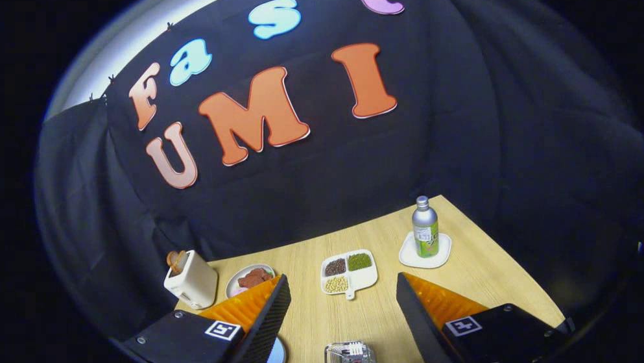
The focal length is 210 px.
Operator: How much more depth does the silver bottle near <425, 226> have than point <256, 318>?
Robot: The silver bottle near <425, 226> sits 11.8 inches further back.
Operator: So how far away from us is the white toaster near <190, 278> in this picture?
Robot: Maybe 19.5 inches.
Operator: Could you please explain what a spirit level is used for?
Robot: A spirit level is used to check whether a surface is perfectly horizontal or vertical.
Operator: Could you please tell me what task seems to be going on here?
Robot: Handling food and tableware
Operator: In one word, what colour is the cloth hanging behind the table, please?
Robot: Black
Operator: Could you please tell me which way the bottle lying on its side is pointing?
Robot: The bottle is not lying on its side; it is standing upright.
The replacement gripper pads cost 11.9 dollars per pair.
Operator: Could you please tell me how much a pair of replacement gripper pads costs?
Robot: 11.9 dollars
